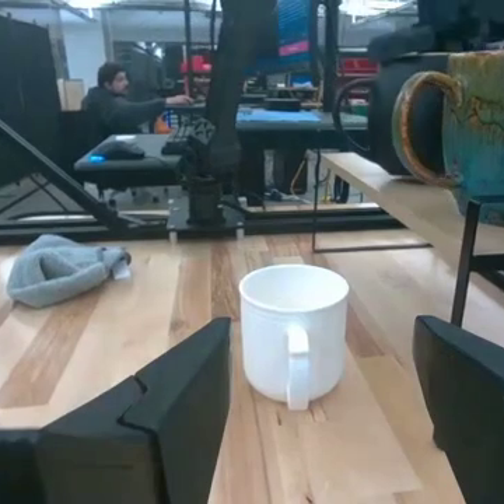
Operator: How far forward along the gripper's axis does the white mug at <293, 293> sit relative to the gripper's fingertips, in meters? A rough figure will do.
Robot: 0.26 m in the pointing direction.
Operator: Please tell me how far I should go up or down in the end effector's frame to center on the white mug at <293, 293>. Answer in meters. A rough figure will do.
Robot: You'd move 0.12 m down.
